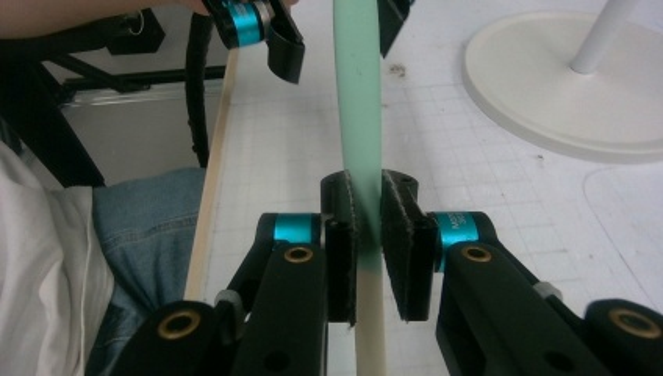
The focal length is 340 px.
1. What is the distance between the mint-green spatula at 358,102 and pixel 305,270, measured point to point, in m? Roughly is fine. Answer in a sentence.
The 3D distance between the mint-green spatula at 358,102 and pixel 305,270 comes to 0.05 m.
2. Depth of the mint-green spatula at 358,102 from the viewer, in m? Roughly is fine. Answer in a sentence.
The camera sees the mint-green spatula at 358,102 at a depth of 0.10 m.
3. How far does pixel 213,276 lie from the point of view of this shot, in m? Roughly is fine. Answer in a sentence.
The estimated depth of pixel 213,276 from the camera is 0.23 m.
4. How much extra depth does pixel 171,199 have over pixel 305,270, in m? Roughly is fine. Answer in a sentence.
Subtracting the depth of pixel 305,270 from that of pixel 171,199 gives 0.30 m.
